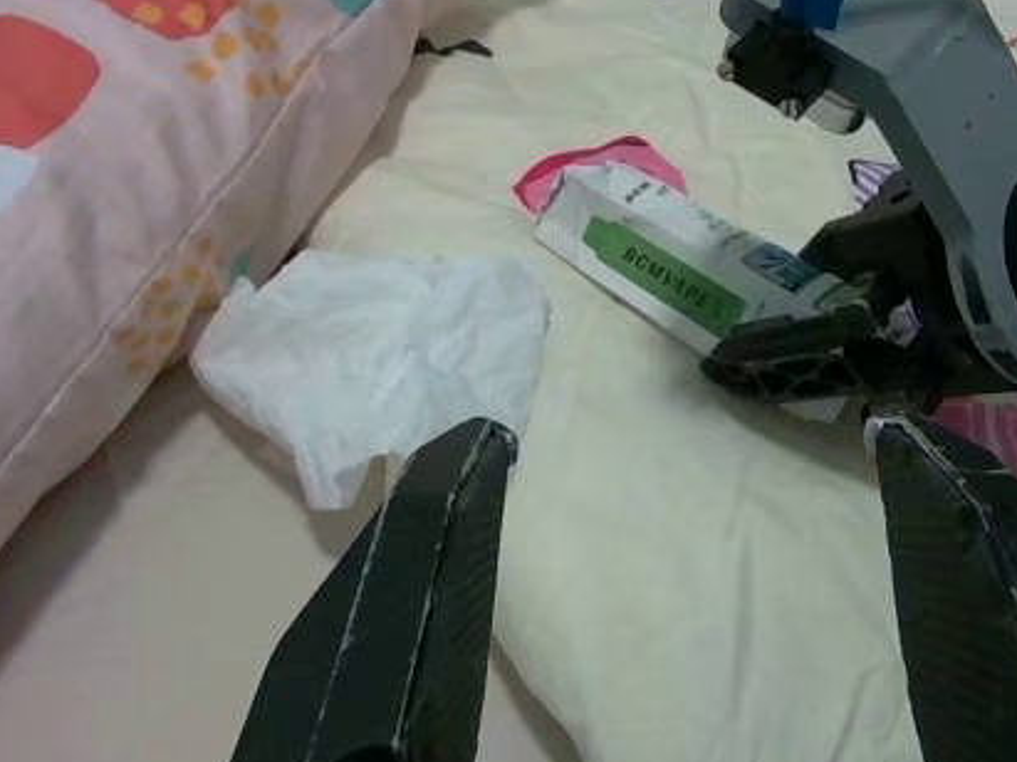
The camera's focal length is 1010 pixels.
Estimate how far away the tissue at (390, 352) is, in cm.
33.6
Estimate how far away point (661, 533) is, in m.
0.295
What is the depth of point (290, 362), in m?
0.333
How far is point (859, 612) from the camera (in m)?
0.287
